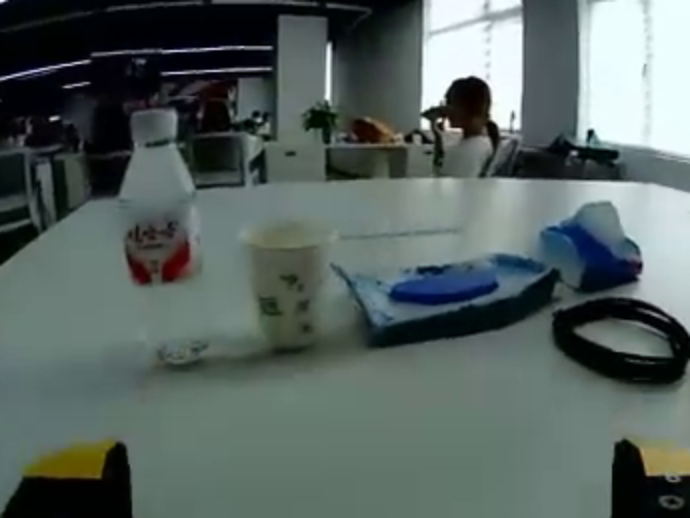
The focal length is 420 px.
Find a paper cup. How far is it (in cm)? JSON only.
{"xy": [289, 253], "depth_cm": 27.5}
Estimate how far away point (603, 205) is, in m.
0.448
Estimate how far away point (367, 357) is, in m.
0.305
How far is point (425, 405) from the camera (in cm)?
25.0
